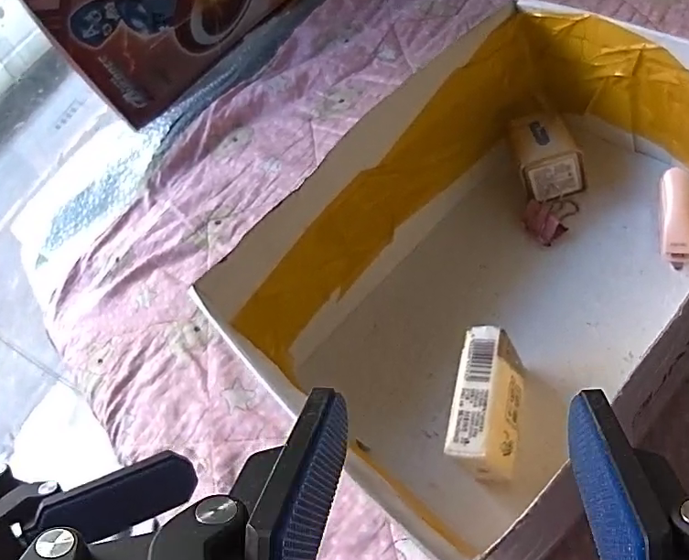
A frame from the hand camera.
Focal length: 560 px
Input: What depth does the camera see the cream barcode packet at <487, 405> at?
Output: 27.8 cm
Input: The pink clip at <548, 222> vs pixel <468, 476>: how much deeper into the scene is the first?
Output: 6.1 cm
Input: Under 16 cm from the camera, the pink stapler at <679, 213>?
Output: no
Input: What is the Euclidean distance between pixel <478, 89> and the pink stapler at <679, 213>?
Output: 17.1 cm
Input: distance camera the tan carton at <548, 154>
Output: 36.0 cm
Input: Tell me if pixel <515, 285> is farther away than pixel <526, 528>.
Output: yes
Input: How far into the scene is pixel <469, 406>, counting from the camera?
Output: 28.1 cm
